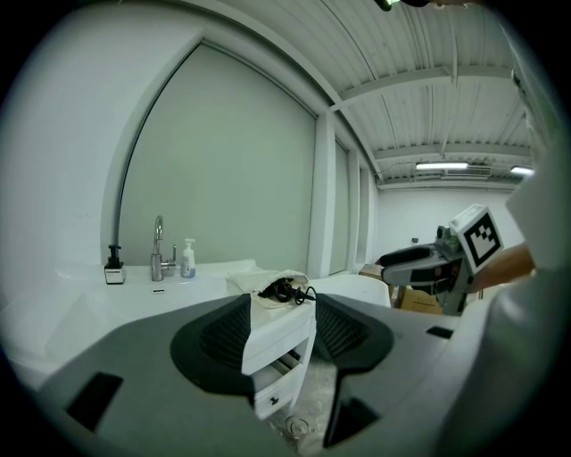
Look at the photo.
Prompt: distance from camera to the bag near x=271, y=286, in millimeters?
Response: 465 mm

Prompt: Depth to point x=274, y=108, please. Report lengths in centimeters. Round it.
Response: 106 cm

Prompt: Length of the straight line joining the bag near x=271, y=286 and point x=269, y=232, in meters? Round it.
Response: 0.65 m

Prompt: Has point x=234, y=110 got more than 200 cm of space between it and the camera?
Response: no

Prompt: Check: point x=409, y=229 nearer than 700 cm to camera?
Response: yes

